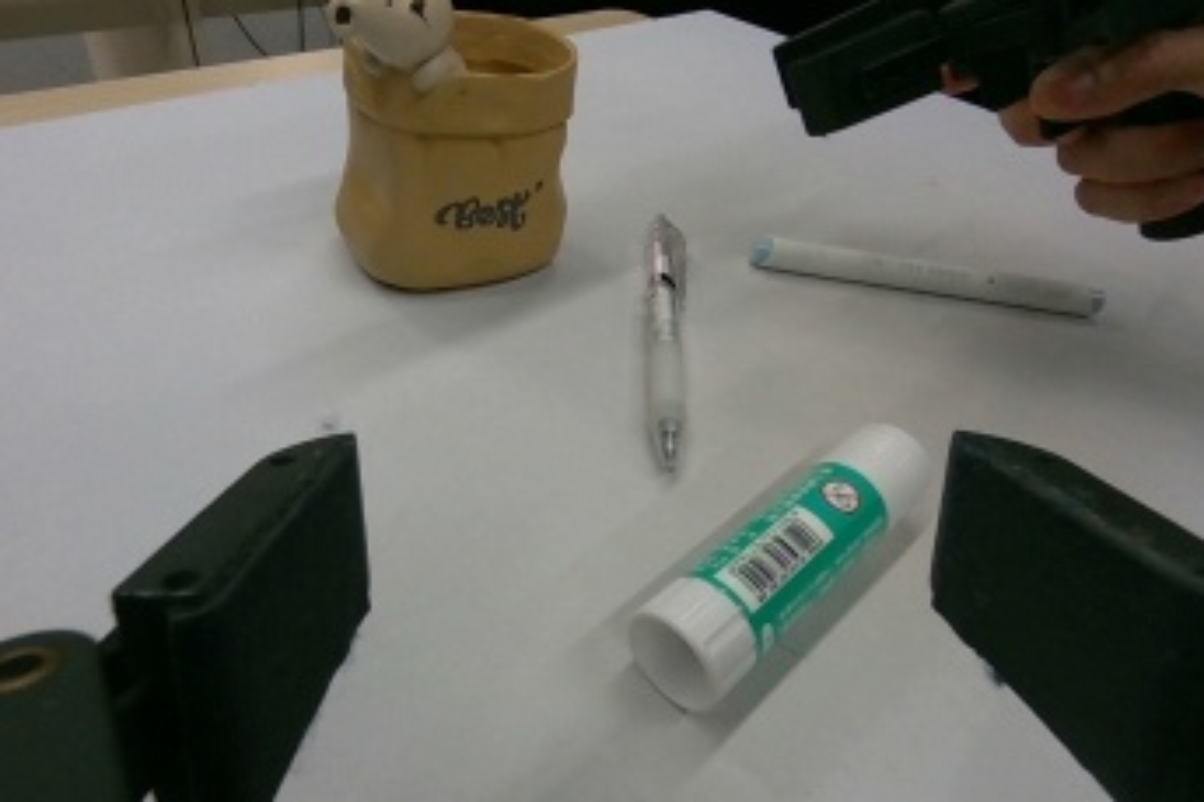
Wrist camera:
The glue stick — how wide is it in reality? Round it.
About 2 centimeters.

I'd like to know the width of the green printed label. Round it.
About 2 centimeters.

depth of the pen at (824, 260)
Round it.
About 31 centimeters.

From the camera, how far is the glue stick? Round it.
About 16 centimeters.

